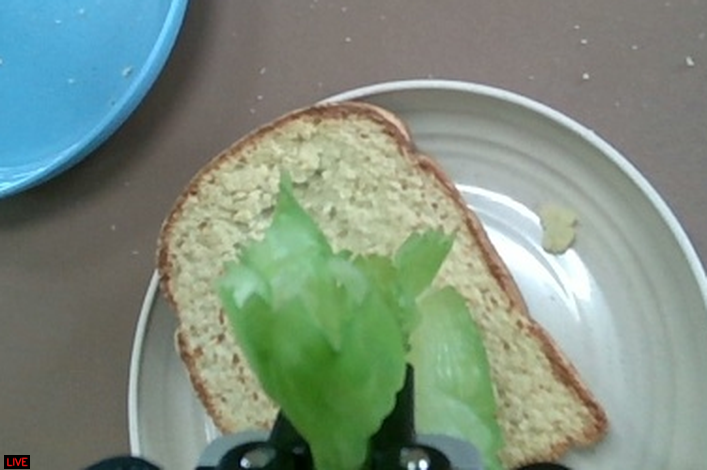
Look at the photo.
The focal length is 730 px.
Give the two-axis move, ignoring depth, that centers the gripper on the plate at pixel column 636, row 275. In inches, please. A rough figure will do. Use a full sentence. The gripper is lined up with the plate at pixel column 636, row 275 once it moves 3 inches to the right and 0 inches up.
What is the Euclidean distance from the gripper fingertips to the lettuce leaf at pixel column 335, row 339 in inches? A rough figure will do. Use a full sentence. The lettuce leaf at pixel column 335, row 339 sits 2 inches from the gripper's fingertips.
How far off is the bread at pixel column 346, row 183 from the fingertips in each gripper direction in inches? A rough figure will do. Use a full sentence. Seen from the gripper's frame, the fingertips reach the bread at pixel column 346, row 183 by moving 0 inches to the left, 1 inch up and 4 inches forward.
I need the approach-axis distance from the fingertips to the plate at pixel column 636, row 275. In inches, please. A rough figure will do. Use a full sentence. Only counting the approach direction, the plate at pixel column 636, row 275 is forward of the fingertip plane by 3 inches.
